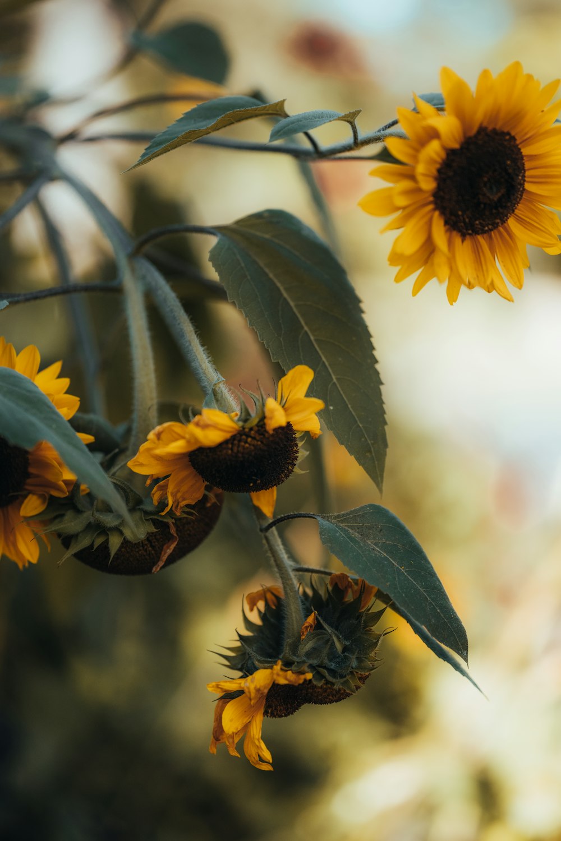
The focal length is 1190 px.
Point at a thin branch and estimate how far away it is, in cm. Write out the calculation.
Pixel: (76, 314)
Opposite edges: (37, 198), (102, 414)
Size in pixels = √((102 − 37)² + (414 − 198)²) = 226 px
Real size ≈ 15.0 cm
Depth = focal length × real size / size in pixels = 1190 × 15.0 / 226 = 79.0 cm
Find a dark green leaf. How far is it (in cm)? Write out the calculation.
Pixel: (308, 321)
Opposite edges: (245, 218), (381, 485)
Size in pixels = √((381 − 245)² + (485 − 218)²) = 300 px
Real size ≈ 13.9 cm
Depth = focal length × real size / size in pixels = 1190 × 13.9 / 300 = 55.1 cm
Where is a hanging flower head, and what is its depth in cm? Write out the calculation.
Pixel: (294, 662)
Opposite edges: (210, 744), (372, 586)
Size in pixels = √((372 − 210)² + (744 − 586)²) = 226 px
Real size ≈ 9.2 cm
Depth = focal length × real size / size in pixels = 1190 × 9.2 / 226 = 48.4 cm
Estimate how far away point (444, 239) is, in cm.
49.1
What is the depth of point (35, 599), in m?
1.027
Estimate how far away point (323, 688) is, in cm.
47.3
